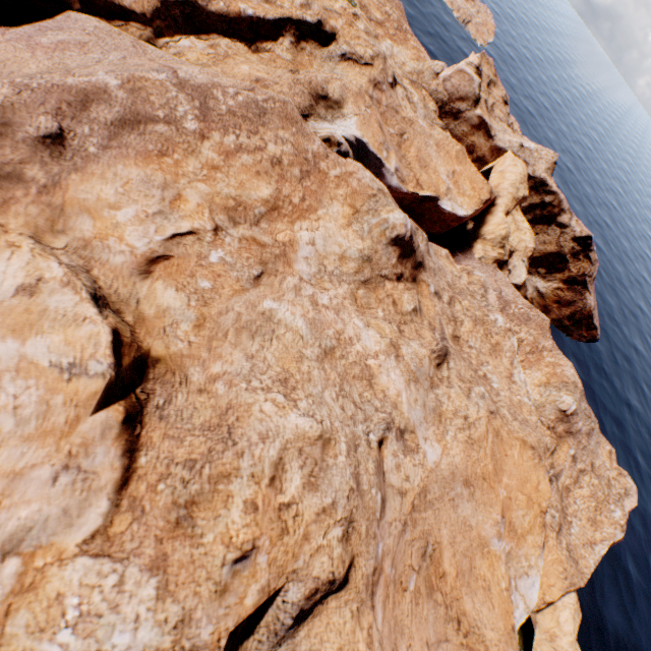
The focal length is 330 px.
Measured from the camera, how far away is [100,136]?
14.7 m

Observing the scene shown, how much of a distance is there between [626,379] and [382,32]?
75.0 meters

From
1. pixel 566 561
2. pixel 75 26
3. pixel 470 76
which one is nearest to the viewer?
pixel 75 26

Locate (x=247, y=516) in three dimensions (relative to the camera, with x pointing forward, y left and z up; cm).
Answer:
(1130, 270, -662)

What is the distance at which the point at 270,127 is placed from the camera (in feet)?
66.0

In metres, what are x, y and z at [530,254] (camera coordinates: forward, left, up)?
(44.22, -27.84, 9.60)

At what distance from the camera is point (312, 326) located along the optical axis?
17719 millimetres

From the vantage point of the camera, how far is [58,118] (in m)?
13.9

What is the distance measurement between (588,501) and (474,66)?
5946 centimetres

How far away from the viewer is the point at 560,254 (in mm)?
53688

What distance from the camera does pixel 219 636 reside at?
10.1 metres

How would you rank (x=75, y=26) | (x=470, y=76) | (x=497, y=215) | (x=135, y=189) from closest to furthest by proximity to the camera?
(x=135, y=189) → (x=75, y=26) → (x=497, y=215) → (x=470, y=76)

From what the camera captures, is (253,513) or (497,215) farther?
(497,215)

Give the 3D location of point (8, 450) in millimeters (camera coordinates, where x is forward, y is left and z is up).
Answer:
(9594, 9339, -3673)

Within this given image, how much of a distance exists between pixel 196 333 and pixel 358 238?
41.1 feet

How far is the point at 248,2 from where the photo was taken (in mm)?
25828

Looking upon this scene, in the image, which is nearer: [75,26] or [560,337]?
[75,26]

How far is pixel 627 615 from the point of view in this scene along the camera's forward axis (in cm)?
3944

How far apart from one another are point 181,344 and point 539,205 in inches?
2299

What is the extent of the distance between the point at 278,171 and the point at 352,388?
13.8 meters

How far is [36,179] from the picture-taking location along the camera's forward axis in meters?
13.0

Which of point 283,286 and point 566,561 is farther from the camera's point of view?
point 566,561

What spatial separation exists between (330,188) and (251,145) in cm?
571
